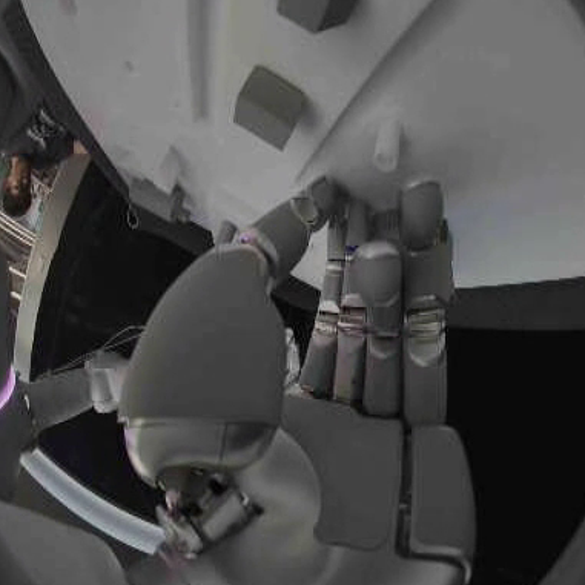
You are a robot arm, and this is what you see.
viewer distance to the small pale peg near (387, 146): 65 millimeters
the surface at (148, 289) depth: 894 millimeters
distance from camera to the surface at (132, 280): 854 millimeters
larger camera distance the surface at (214, 211) or the surface at (378, 163): the surface at (214, 211)
depth at the surface at (197, 149): 130 millimeters
